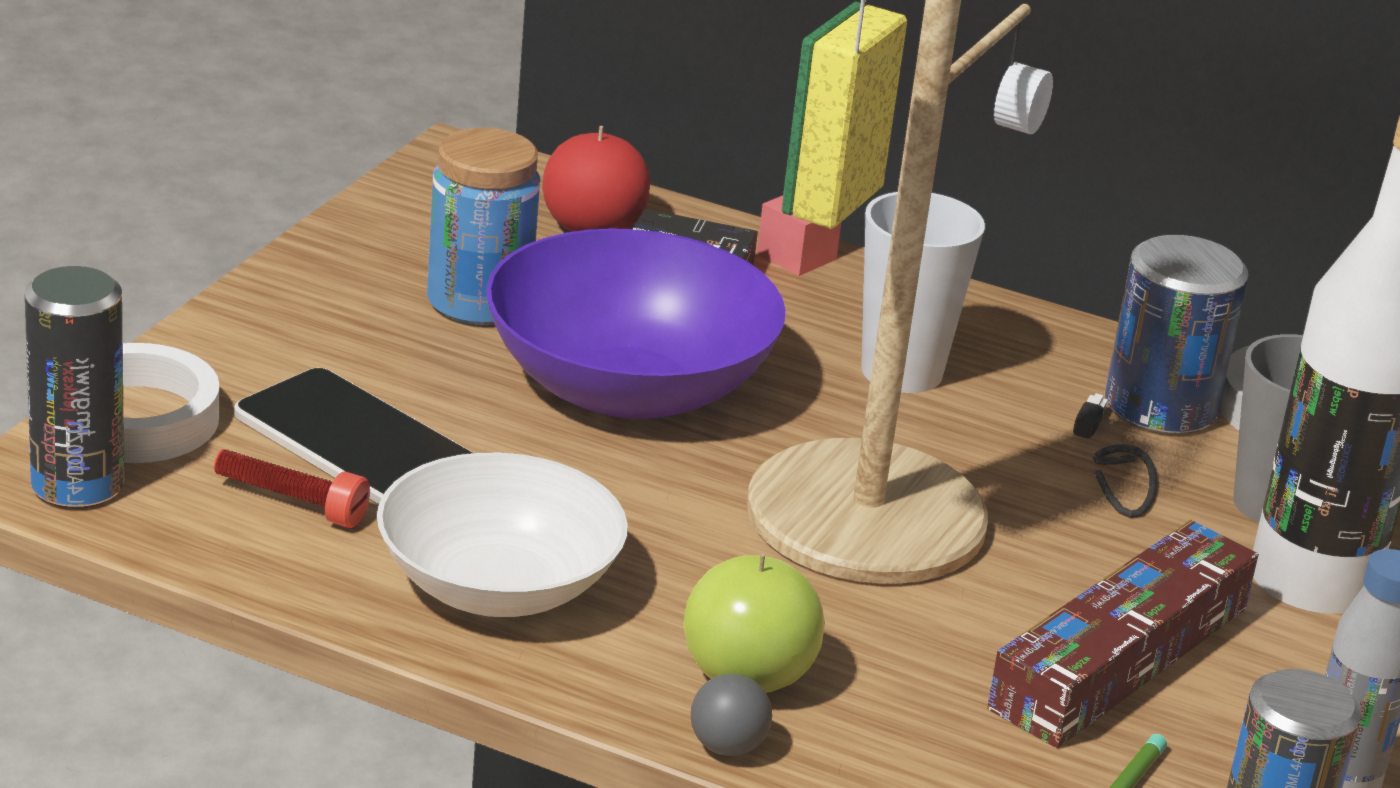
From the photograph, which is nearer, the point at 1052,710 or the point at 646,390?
the point at 1052,710

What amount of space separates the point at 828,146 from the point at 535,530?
31.6 centimetres

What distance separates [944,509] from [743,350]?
0.637 ft

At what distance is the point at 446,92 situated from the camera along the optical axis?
4.213m

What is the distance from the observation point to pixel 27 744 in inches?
110.52

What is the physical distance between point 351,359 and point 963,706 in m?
0.485

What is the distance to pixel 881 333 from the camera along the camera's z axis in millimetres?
1607

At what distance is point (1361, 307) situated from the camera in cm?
154.6

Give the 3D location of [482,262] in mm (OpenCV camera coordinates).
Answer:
(-140, -85, 1803)

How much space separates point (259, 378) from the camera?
175.0cm

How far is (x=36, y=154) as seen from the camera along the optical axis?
391.2 centimetres

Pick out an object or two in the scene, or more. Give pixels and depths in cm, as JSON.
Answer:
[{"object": "cap", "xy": [1023, 98], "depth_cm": 164.4}, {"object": "can", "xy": [75, 386], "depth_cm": 156.2}]

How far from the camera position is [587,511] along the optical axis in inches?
63.16

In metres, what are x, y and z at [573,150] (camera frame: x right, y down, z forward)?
(-0.087, -0.167, 1.923)

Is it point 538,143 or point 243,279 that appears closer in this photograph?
point 243,279

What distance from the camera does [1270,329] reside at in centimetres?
205.0

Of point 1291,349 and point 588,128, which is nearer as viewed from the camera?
point 1291,349

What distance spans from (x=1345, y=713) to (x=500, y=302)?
0.654 m
